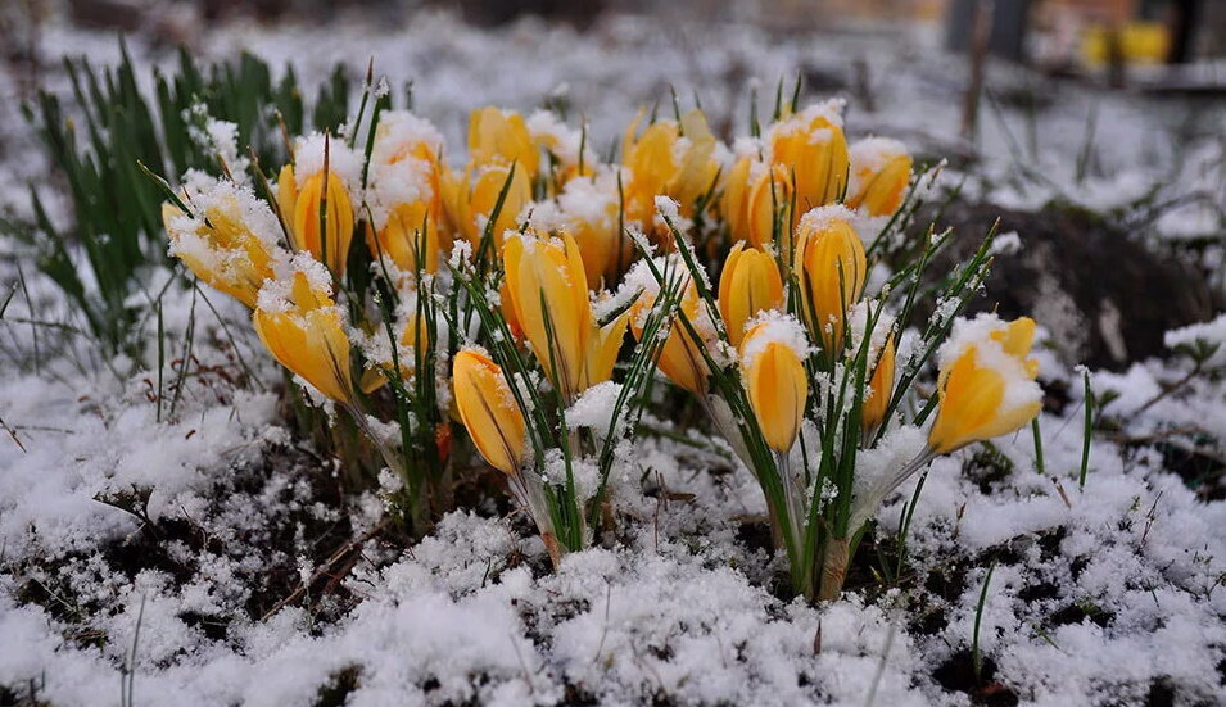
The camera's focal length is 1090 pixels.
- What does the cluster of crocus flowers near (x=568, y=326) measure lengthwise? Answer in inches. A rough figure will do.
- 9 inches.
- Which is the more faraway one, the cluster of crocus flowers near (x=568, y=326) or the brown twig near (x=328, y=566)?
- The brown twig.
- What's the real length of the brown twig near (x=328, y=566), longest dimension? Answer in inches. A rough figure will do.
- 2 inches.
